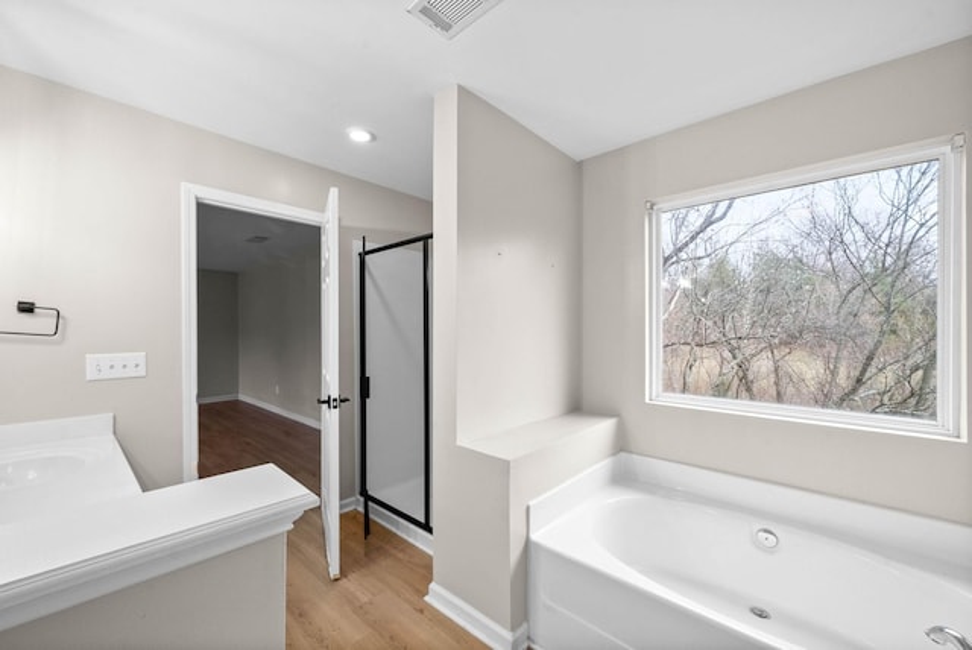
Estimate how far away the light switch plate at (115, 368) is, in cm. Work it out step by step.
Endpoints: (85, 367), (146, 365)
Physical span ≈ 29.0 cm
Span in pixels = √((146 - 85)² + (367 - 365)²) = 61 px
Focal length ≈ 410 px
Distance = focal length · physical span / span in pixels = 410 · 29.0 / 61 = 194.9 cm
